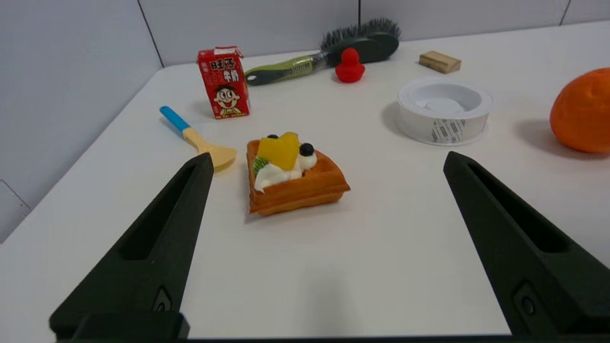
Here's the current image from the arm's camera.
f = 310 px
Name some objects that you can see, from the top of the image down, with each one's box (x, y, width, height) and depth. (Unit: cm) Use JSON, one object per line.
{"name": "green brush", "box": [245, 18, 156, 67], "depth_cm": 51.4}
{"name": "red drink carton", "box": [197, 46, 53, 73], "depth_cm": 38.2}
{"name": "red rubber duck", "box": [335, 48, 31, 35], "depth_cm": 46.8}
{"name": "small wooden block", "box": [419, 51, 42, 23], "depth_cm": 49.1}
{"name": "orange fruit", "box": [550, 68, 60, 85], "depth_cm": 27.6}
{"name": "white round container", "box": [396, 77, 97, 69], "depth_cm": 35.3}
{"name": "blue and yellow spatula", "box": [160, 106, 77, 63], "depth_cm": 33.4}
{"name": "waffle with fruit toppings", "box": [247, 140, 103, 75], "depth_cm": 25.6}

